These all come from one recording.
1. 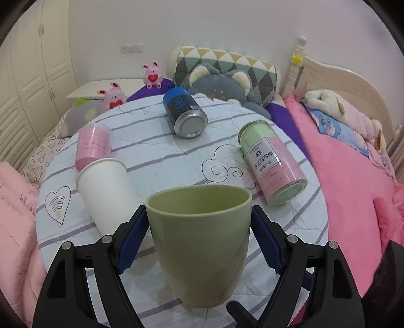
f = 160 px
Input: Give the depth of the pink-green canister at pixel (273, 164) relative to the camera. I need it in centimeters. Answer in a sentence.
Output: The pink-green canister at pixel (273, 164) has a depth from the camera of 19.0 centimeters.
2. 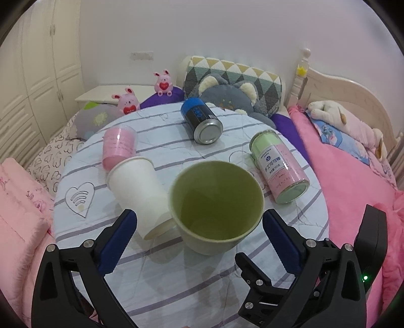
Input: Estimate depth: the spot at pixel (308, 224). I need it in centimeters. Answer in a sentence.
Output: The z-distance from the camera to the spot at pixel (308, 224) is 20.7 centimeters.
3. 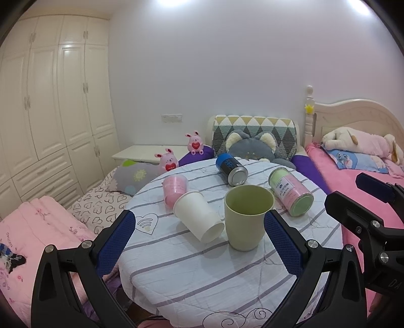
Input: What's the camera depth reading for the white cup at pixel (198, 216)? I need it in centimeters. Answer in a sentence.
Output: By my estimate, the white cup at pixel (198, 216) is 26.2 centimeters from the camera.
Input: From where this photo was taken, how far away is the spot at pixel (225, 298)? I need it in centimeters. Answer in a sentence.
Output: The camera is separated from the spot at pixel (225, 298) by 16.0 centimeters.
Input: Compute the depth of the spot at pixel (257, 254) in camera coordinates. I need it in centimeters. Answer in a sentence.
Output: The z-distance from the camera to the spot at pixel (257, 254) is 22.6 centimeters.
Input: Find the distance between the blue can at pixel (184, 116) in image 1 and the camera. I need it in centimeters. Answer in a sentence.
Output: The blue can at pixel (184, 116) in image 1 lies at roughly 25.4 centimeters from the camera.
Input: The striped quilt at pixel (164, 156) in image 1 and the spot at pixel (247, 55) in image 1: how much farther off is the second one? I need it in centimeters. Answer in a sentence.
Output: The depth gap between the striped quilt at pixel (164, 156) in image 1 and the farther spot at pixel (247, 55) in image 1 is 60.1 centimeters.
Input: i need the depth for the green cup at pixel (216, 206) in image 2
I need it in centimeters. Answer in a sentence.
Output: The distance from the camera to the green cup at pixel (216, 206) in image 2 is 18.1 centimeters.
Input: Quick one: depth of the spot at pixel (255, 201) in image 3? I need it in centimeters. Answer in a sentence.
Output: From the lens, the spot at pixel (255, 201) in image 3 is about 25.4 centimeters away.
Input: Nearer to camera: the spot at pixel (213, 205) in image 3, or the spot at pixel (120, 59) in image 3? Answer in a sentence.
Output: Of the spot at pixel (120, 59) in image 3 and the spot at pixel (213, 205) in image 3, the one nearer the lens is the spot at pixel (213, 205) in image 3.
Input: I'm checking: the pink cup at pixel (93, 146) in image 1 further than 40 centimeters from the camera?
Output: No
